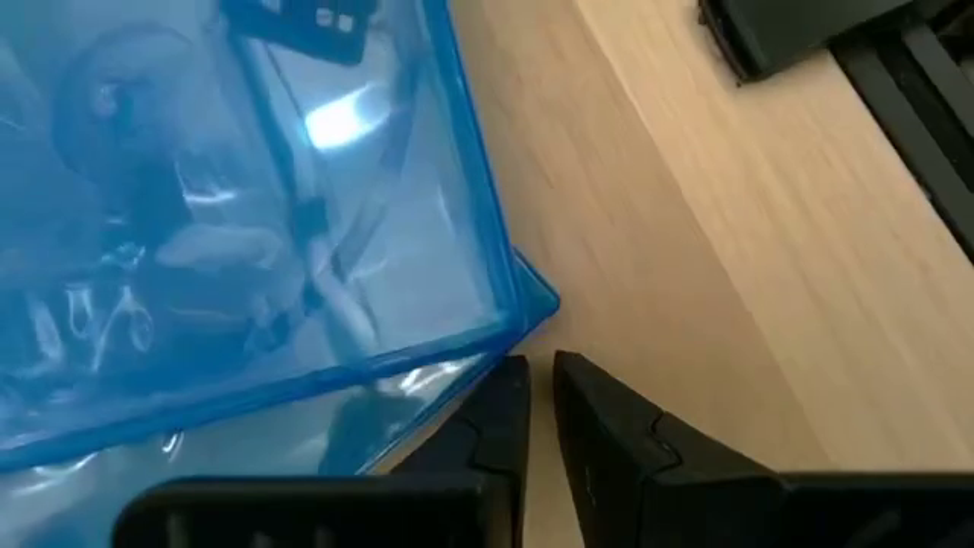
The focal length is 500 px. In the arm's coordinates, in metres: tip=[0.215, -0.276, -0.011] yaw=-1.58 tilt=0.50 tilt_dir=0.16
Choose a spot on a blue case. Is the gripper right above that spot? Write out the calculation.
Blue case: pixel (254, 248)
Where the gripper would land: (536, 365)
Error right in the picture ≈ -0.063 m
Error up in the picture ≈ 0.025 m
Picture right, in the arm's axes = (cos(yaw), sin(yaw)) = (cos(-1.58), sin(-1.58)) = (-0.009, -1.000)
Picture up, in the arm's axes = (-sin(yaw), cos(yaw)) = (1.000, -0.009)
Move = error right · picture right + error up · picture up = -0.063 · (-0.009, -1.000) + 0.025 · (1.000, -0.009) = (0.026, 0.063) m
New position = tip + move = (0.215, -0.276) + (0.026, 0.063) = (0.241, -0.213) m
Length of the move = √(0.026² + 0.063²) = 0.068 m
Lined up (within 0.02 m)? 0.068 ≥ 0.02, so no
